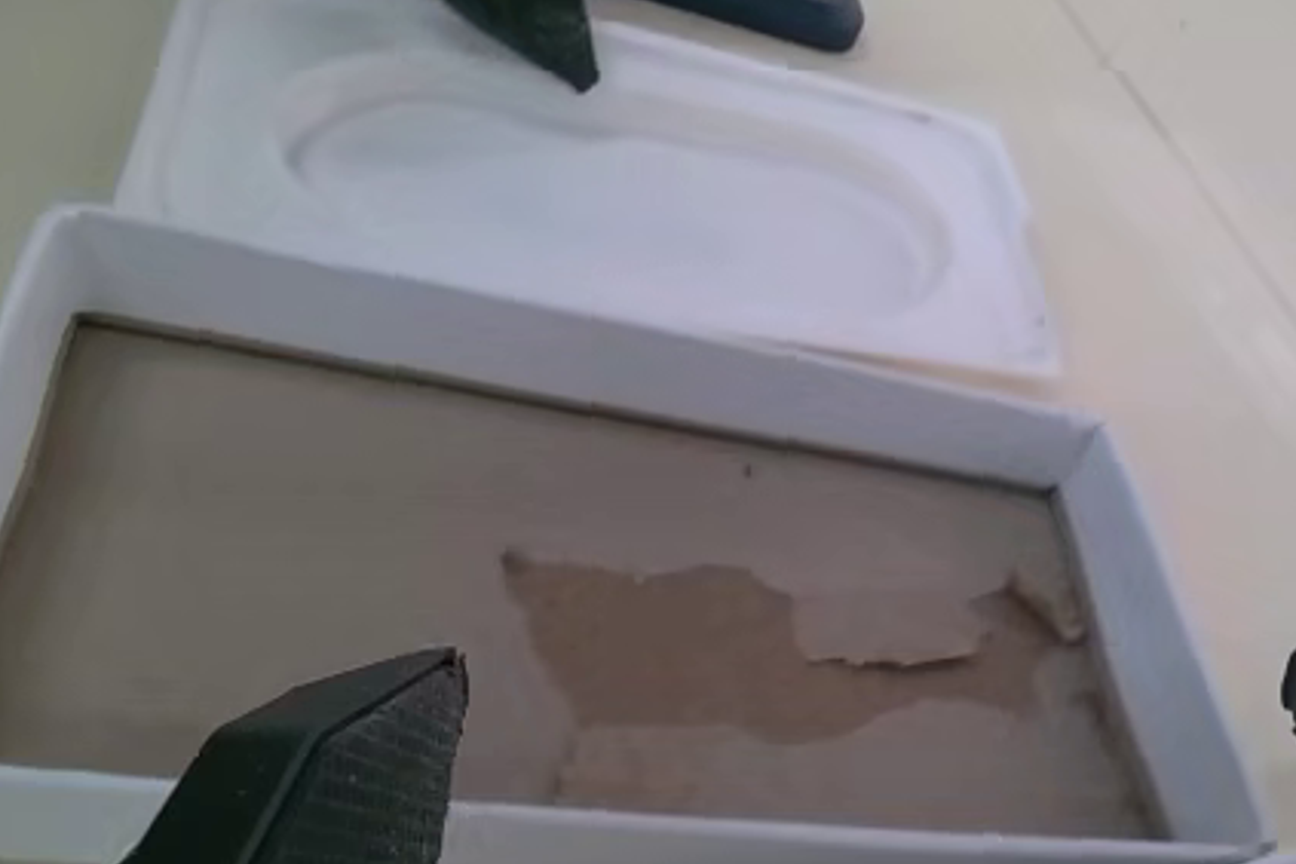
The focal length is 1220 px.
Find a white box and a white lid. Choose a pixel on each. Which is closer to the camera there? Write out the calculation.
White box: at (90, 258), depth ≈ 19.7 cm
White lid: at (715, 194), depth ≈ 29.2 cm
Depths: 19.7 < 29.2
Closer to the camera: white box
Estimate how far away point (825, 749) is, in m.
0.208
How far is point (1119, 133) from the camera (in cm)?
39.6
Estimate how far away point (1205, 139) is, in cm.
41.7
